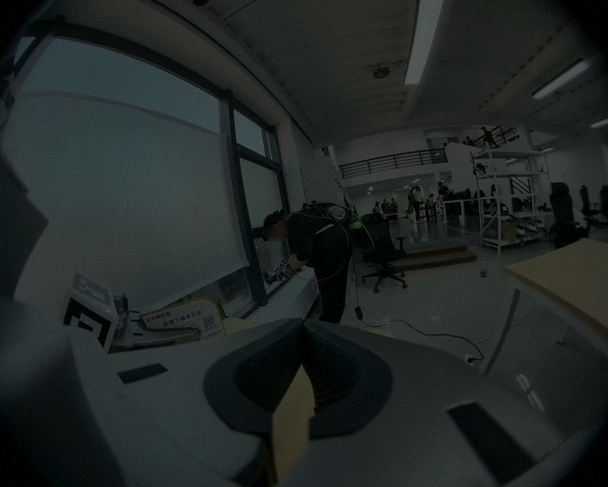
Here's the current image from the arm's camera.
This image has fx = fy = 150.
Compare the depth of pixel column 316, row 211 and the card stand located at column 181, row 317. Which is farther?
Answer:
Pixel column 316, row 211.
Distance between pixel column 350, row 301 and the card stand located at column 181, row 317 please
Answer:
1.86 m.
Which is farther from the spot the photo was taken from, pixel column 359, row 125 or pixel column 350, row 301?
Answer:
Pixel column 359, row 125.
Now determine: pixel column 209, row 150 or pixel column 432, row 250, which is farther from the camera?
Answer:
Pixel column 432, row 250.
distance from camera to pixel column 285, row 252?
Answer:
2.10 m.
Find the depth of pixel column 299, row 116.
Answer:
2.06 m.
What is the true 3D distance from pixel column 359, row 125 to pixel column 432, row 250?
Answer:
2.66 m.
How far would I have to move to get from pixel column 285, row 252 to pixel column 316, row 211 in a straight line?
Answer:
0.98 m.
